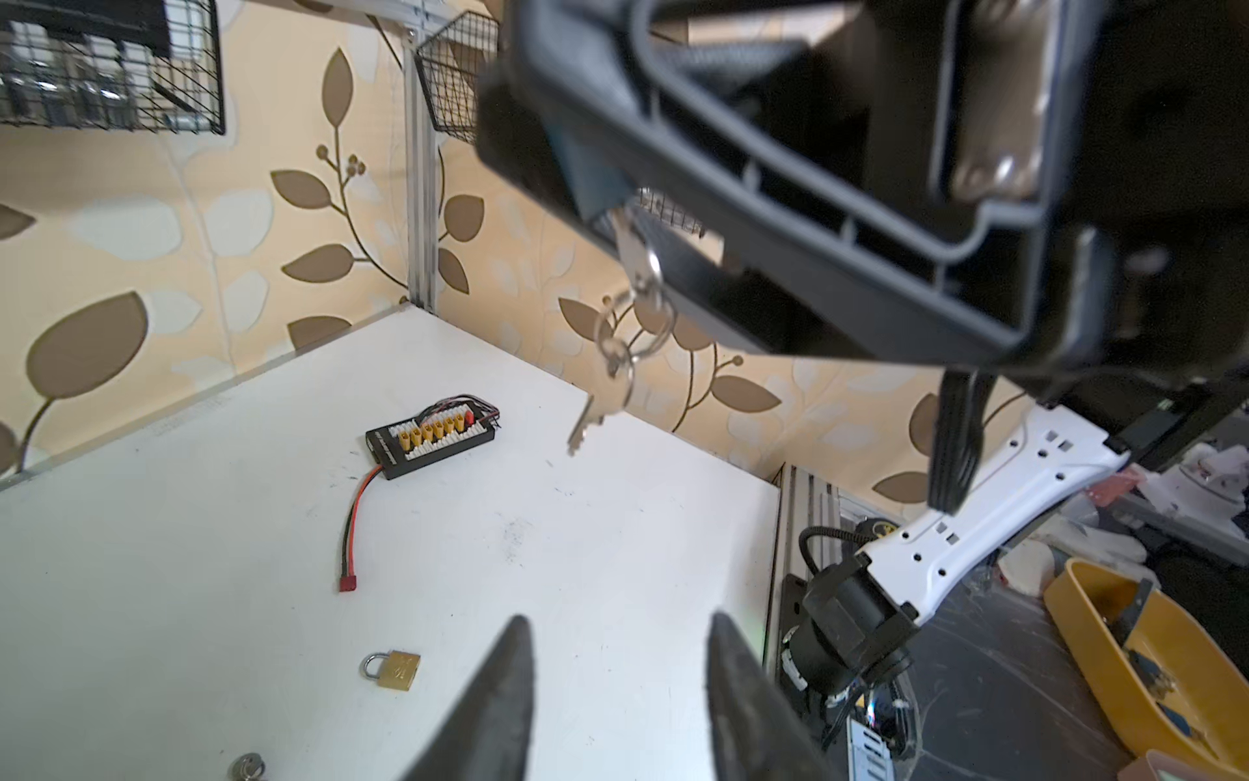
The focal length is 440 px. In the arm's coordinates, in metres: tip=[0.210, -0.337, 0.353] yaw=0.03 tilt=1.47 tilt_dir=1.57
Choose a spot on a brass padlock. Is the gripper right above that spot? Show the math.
Brass padlock: at (397, 673)
Where the gripper would land: below the picture
Error right in the picture ≈ -0.109 m
Error up in the picture ≈ 0.136 m
Picture right, in the arm's axes = (cos(yaw), sin(yaw)) = (cos(0.03), sin(0.03)) = (1.000, 0.030)
Picture up, in the arm's axes = (-sin(yaw), cos(yaw)) = (-0.030, 1.000)
Move = error right × picture right + error up × picture up = -0.109 × (1.000, 0.030) + 0.136 × (-0.030, 1.000) = (-0.113, 0.133) m
New position = tip + move = (0.210, -0.337) + (-0.113, 0.133) = (0.097, -0.204) m
Length of the move = √((-0.113)² + 0.133²) = 0.175 m
Lined up (within 0.02 m)? 0.175 ≥ 0.02, so no
